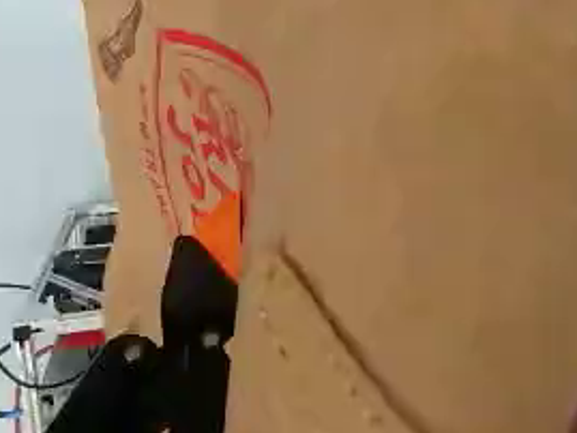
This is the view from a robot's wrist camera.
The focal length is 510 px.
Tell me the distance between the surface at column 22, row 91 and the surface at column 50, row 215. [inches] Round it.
The distance is about 12 in.
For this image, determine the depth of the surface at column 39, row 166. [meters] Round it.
Somewhere near 1.16 m.
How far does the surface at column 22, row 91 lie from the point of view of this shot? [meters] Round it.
I'd say 1.09 m.
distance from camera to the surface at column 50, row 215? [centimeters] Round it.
The depth is 121 cm.
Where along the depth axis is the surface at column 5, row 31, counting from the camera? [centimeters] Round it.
Looks like 104 cm.
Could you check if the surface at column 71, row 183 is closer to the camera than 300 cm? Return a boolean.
True
